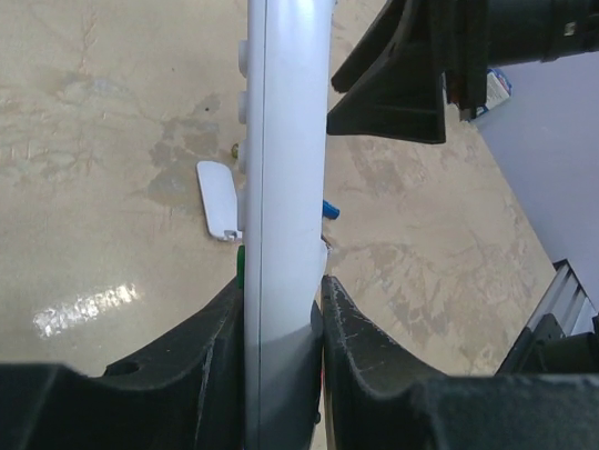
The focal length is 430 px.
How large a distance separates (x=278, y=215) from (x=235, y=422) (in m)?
0.052

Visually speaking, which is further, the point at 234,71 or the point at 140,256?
the point at 234,71

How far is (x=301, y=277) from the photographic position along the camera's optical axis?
0.324 ft

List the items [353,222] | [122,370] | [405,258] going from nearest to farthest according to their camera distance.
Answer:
[122,370] → [353,222] → [405,258]

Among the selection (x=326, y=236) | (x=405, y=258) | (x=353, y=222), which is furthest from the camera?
(x=405, y=258)

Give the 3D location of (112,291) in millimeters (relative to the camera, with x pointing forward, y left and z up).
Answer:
(232, 99, -35)

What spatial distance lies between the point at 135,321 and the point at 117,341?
0.014 m

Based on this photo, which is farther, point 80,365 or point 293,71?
point 80,365

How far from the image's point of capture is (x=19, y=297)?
0.669ft

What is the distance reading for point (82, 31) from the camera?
285 millimetres

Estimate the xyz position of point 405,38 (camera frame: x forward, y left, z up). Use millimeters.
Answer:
(217, -54, 96)

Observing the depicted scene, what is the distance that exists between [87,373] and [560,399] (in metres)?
0.223

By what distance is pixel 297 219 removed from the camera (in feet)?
0.314

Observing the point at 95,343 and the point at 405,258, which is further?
the point at 405,258

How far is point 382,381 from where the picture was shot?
0.066 metres

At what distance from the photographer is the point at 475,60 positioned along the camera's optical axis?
22.1cm

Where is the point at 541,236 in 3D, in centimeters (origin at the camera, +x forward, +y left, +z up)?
(73.5, -42.1, -1.9)

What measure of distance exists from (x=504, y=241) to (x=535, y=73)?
296 mm

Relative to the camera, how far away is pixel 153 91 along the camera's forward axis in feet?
0.996

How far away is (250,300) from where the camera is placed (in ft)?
0.327

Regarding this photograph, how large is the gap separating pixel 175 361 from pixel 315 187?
0.150ft

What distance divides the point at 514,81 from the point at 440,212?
1.159 ft

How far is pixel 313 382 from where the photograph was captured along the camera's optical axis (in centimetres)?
10.6
